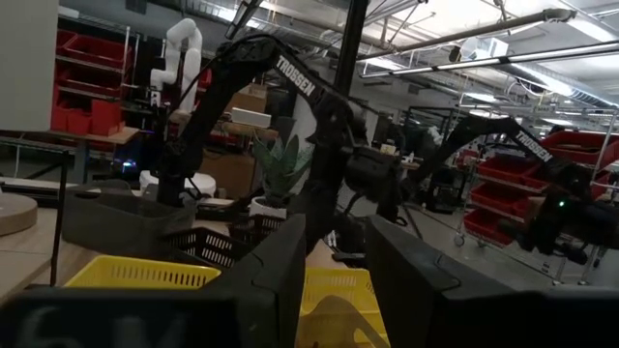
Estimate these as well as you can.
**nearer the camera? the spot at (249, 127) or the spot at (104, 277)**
The spot at (104, 277).

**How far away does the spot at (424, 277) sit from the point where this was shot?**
6.5 centimeters.

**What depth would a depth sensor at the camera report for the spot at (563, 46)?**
387.5 centimeters.

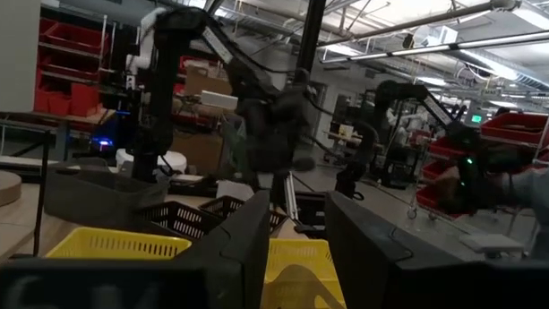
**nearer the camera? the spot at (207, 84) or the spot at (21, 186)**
The spot at (21, 186).

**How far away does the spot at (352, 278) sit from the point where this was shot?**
7.9 centimeters.

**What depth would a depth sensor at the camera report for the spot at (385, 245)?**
6.5 centimeters.

